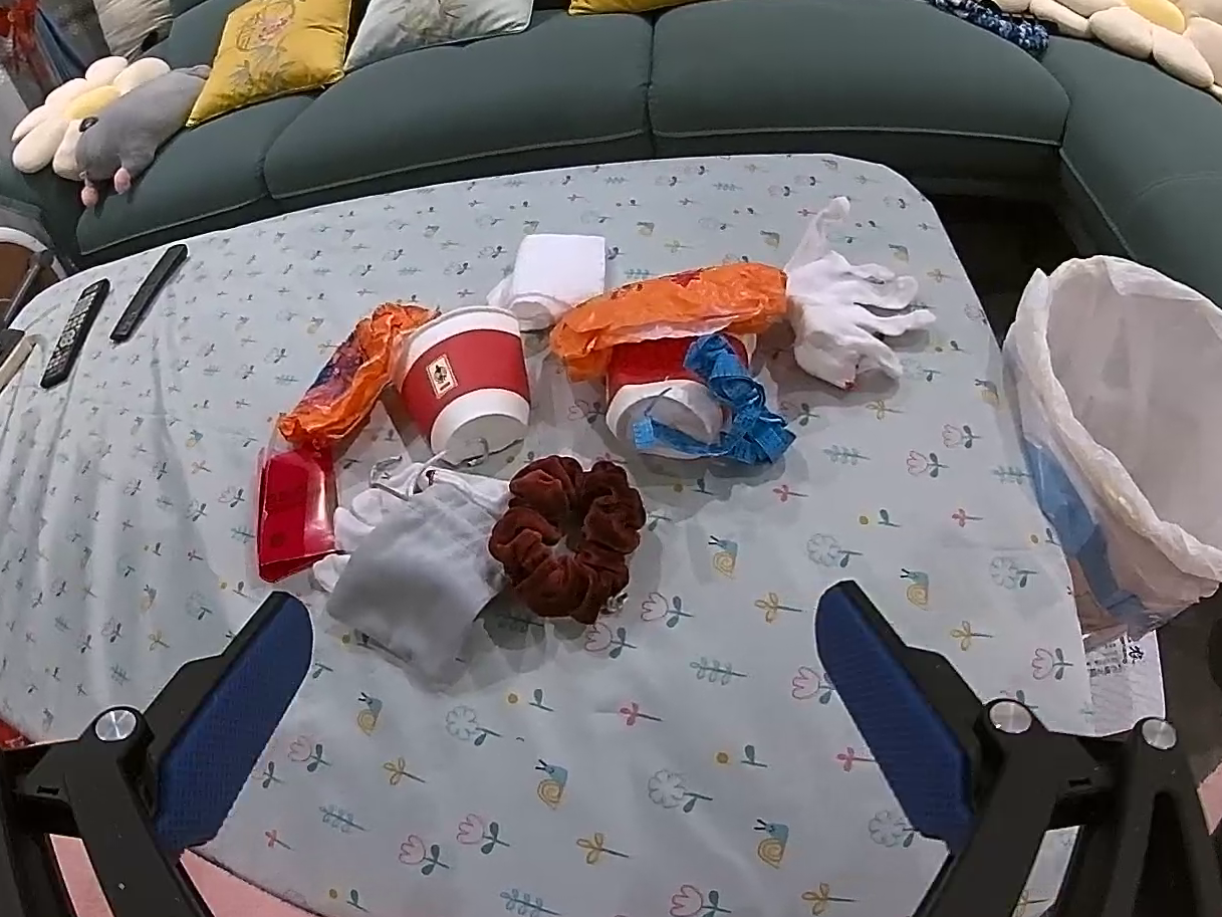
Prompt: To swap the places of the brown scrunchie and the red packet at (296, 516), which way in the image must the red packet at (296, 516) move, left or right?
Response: Right

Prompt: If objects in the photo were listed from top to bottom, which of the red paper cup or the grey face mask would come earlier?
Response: The red paper cup

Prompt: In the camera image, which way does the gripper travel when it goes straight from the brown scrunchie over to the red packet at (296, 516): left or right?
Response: Left

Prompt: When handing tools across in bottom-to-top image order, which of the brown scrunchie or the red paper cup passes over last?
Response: The red paper cup

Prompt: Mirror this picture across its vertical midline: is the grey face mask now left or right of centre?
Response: Right

